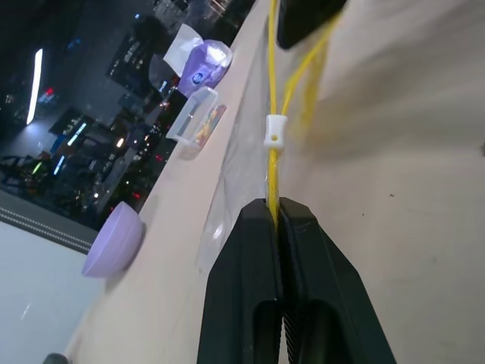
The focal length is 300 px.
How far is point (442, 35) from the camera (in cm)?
17.3
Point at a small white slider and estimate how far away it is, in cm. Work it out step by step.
Location: (273, 130)
Edges: (273, 148), (277, 114)
Size in the image = √((277 - 273)² + (148 - 114)²) = 34 px
Physical size ≈ 1.1 cm
Depth = focal length × physical size / size in the image = 300 × 1.1 / 34 = 9.7 cm
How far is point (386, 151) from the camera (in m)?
0.17
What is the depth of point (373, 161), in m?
0.17
